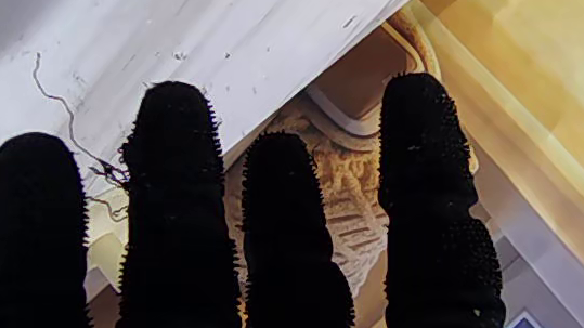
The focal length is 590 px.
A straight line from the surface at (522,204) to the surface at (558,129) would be 7.7 centimeters long.
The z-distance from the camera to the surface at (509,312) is 49.9 centimeters.
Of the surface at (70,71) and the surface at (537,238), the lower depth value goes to the surface at (70,71).
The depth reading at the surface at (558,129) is 52.1 centimeters.
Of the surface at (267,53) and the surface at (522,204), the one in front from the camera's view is the surface at (267,53).
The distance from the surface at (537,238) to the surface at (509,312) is 6.7 centimeters.
